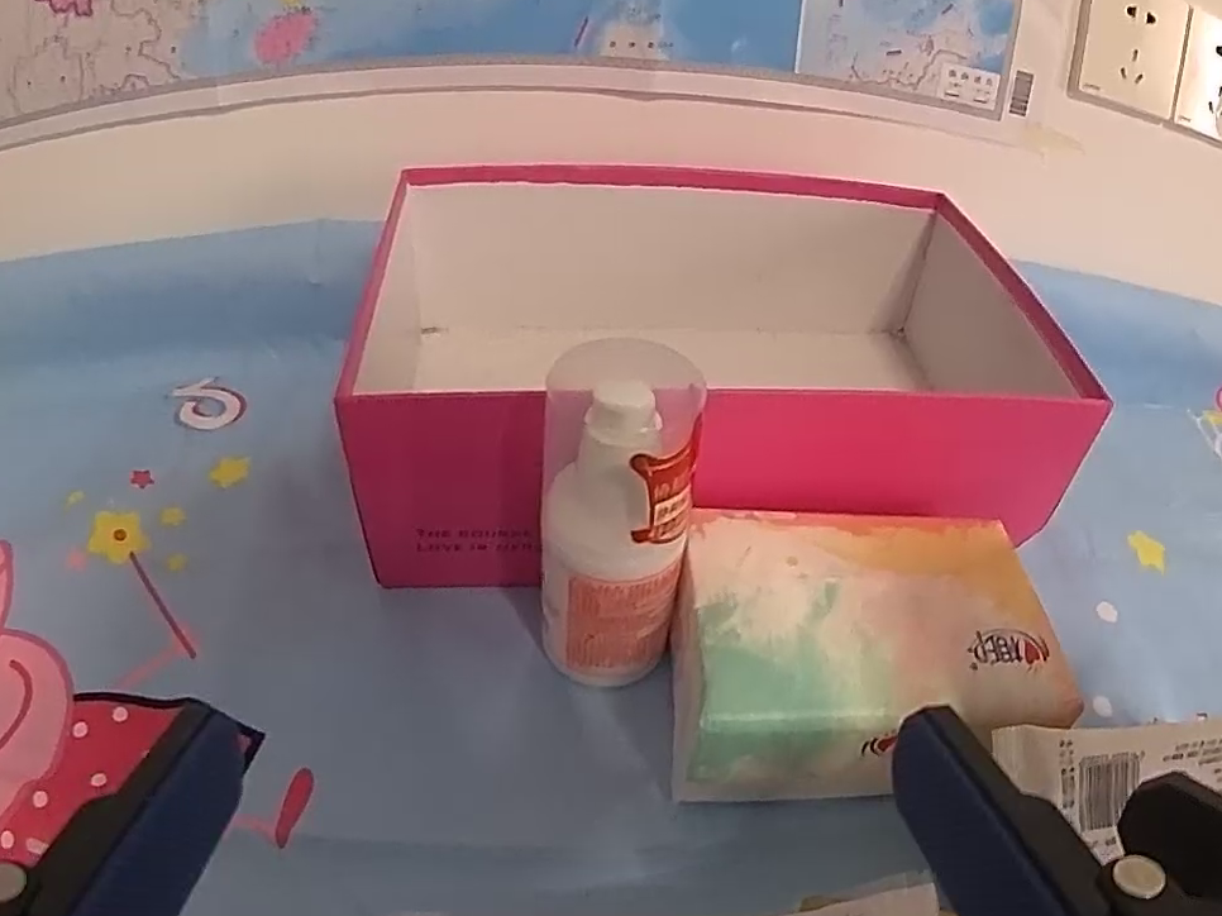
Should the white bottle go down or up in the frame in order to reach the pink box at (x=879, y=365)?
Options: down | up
up
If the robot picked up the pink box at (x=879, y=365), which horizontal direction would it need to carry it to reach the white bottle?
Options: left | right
left
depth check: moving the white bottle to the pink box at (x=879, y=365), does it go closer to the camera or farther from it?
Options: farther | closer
farther
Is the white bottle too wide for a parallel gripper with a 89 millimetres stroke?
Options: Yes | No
No
